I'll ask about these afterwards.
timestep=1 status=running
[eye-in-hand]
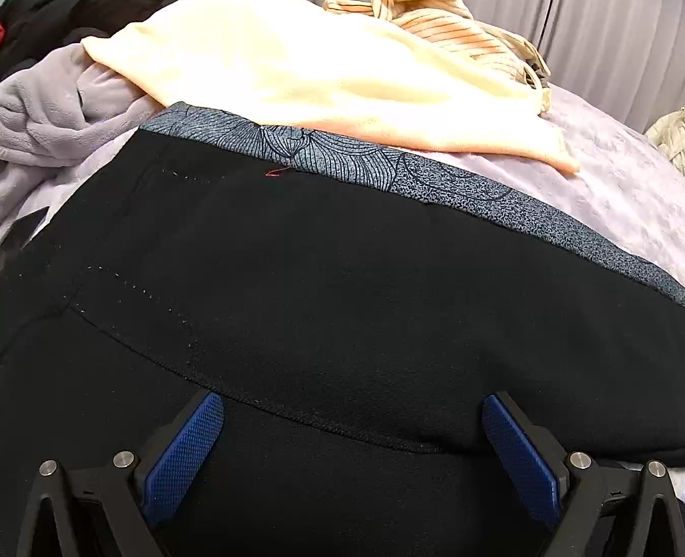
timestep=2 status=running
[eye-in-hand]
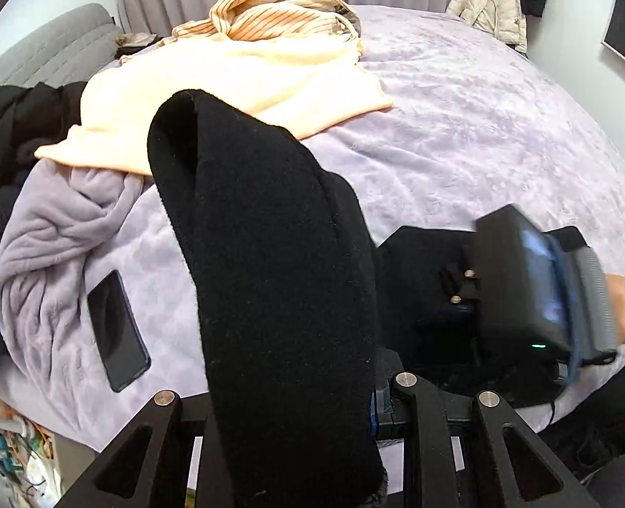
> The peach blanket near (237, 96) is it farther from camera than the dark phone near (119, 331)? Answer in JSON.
{"result": true}
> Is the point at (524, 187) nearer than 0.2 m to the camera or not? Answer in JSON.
{"result": false}
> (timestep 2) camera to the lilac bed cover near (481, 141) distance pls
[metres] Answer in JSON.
{"result_m": 0.390}
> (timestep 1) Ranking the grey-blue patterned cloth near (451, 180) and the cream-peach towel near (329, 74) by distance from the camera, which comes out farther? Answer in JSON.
{"result": "cream-peach towel"}
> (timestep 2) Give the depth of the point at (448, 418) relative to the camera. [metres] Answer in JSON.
{"result_m": 0.061}
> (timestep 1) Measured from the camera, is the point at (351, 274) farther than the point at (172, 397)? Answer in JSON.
{"result": true}
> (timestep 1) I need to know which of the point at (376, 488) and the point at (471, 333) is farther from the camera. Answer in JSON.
{"result": "point at (471, 333)"}
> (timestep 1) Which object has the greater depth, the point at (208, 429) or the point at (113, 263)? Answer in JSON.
{"result": "point at (113, 263)"}
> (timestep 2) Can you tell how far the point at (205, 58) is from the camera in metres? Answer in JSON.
{"result_m": 0.436}
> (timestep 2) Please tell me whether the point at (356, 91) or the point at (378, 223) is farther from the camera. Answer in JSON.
{"result": "point at (356, 91)"}
